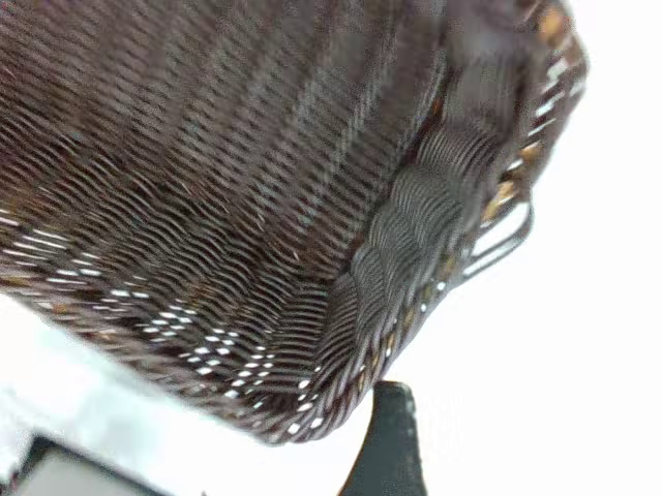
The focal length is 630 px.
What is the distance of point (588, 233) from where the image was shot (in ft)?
1.23

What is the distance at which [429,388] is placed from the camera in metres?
0.43

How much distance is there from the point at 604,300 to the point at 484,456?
0.14 m

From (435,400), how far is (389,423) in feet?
1.10

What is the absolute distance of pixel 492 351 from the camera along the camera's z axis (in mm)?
410

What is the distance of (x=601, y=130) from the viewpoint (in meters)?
0.35

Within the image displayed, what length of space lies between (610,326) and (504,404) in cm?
8.6

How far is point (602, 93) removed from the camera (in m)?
0.34

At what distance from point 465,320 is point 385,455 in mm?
318

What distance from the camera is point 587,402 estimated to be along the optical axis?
41.5 centimetres

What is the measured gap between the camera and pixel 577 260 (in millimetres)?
381

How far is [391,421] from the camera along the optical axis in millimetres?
108

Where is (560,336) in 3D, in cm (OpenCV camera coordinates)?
(14.8, 5.3, 40.0)

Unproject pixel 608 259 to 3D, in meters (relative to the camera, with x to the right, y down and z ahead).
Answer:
(0.169, 0.004, 0.378)

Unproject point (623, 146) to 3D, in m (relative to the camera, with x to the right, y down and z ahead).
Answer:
(0.165, -0.060, 0.352)

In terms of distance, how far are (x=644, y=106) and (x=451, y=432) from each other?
239mm

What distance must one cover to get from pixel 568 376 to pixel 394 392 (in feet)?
1.08

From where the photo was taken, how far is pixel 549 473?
0.44 meters
